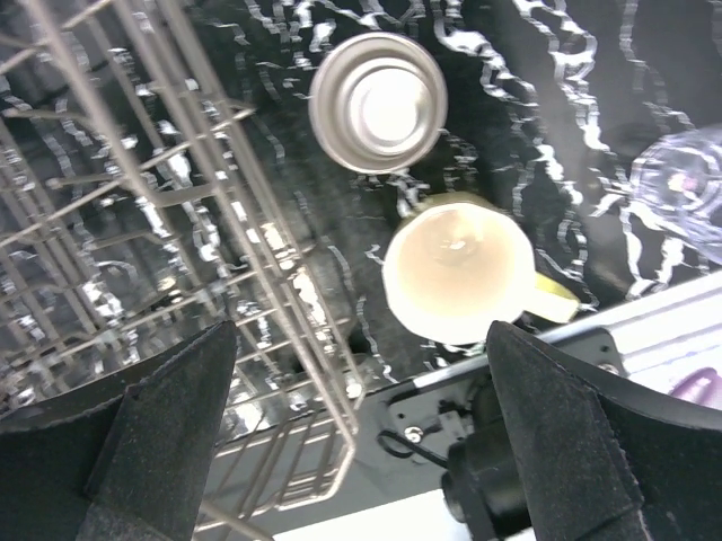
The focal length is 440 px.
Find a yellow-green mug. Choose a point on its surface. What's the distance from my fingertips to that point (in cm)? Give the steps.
Where the fingertips would meet: at (360, 332), depth ≈ 14.9 cm
Yellow-green mug: at (457, 276), depth ≈ 32.5 cm
Forward = object depth - fingertip depth = 32.5 - 14.9 = 17.6 cm
Right of the fingertips ≈ 6.9 cm
Down from the fingertips ≈ -1.8 cm
Total distance = √(forward² + right² + down²) = √(17.6² + 6.9² + (-1.8)²) = 19.0 cm
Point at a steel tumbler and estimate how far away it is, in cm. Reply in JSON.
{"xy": [378, 102], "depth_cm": 32.9}
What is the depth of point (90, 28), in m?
0.346
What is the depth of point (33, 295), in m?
0.429
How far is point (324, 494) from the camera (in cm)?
24.6
